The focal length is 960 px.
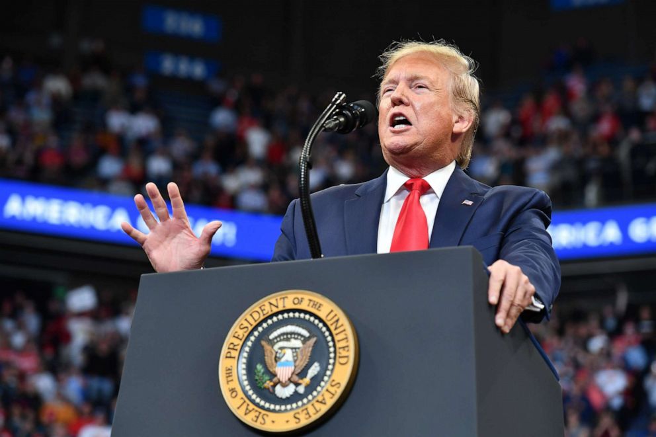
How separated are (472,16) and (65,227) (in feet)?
29.9

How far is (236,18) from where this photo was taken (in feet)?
53.5

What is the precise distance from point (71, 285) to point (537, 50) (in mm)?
8835

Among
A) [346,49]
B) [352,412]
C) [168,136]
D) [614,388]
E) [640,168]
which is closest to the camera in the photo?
[352,412]

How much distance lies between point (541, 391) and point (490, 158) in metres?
10.3

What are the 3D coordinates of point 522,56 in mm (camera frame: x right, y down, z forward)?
(3334, -2774, 16375)

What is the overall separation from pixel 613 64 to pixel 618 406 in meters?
7.87

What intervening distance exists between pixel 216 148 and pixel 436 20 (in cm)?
630

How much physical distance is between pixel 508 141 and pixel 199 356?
1138 centimetres

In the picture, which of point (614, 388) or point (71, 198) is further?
point (71, 198)

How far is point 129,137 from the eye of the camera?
1162 cm

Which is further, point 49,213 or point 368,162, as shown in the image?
point 368,162

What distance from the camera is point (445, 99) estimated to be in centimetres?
207

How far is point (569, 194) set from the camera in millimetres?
10930

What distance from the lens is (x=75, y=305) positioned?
378 inches

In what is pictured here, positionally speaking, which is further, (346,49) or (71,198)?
(346,49)

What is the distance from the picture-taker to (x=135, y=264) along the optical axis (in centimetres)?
1148

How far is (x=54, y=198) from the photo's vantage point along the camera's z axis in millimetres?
10445

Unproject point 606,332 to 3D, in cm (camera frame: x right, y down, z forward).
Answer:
(273, 111, 935)

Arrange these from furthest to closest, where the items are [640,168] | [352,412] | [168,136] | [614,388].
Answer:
[168,136], [640,168], [614,388], [352,412]

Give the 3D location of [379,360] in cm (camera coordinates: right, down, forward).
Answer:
(8, 21, 141)

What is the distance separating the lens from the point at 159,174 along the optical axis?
1112cm

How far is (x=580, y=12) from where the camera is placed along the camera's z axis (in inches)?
621
